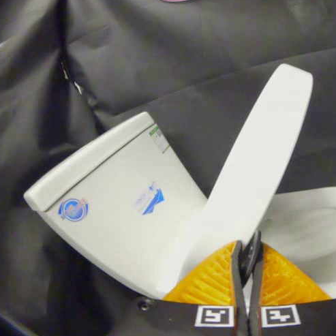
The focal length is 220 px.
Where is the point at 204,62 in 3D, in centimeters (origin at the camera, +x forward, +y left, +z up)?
(58.1, -8.2, 35.1)

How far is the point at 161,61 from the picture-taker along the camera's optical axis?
614 millimetres

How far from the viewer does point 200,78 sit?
2.002ft

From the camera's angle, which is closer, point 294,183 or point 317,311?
point 317,311

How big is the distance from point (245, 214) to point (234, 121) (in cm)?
58.5

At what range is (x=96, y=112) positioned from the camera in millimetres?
723

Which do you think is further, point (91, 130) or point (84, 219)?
point (91, 130)

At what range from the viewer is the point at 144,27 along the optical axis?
0.569 m

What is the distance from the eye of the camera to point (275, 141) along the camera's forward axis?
4.52 inches

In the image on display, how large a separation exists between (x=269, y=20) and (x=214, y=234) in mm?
653

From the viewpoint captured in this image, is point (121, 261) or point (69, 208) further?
point (121, 261)

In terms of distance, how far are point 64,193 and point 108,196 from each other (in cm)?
8.6

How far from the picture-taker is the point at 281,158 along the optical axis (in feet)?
0.371

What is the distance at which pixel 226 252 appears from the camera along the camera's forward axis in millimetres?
117

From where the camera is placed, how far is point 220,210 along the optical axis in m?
0.129

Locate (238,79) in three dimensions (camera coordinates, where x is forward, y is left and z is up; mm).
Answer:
(578, -187, 296)

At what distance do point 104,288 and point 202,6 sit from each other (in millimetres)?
922
